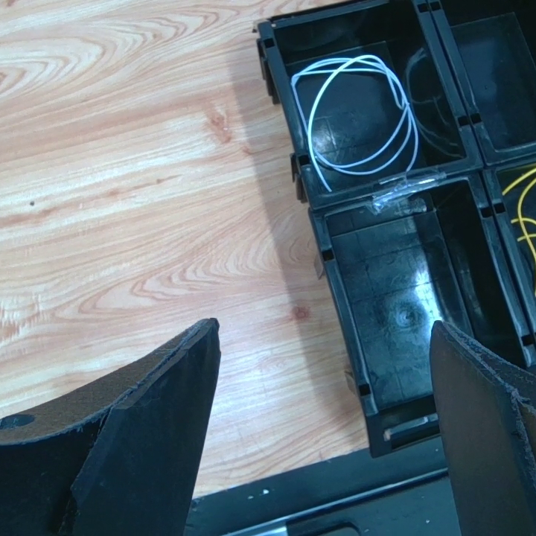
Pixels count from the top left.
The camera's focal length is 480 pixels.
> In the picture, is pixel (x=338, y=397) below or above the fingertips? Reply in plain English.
Pixel (x=338, y=397) appears below the fingertips in the picture.
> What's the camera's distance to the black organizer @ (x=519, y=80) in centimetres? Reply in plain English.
I'd say 41.8 cm.
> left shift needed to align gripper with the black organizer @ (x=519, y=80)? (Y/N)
N.
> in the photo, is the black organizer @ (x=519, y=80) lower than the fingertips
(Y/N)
N.
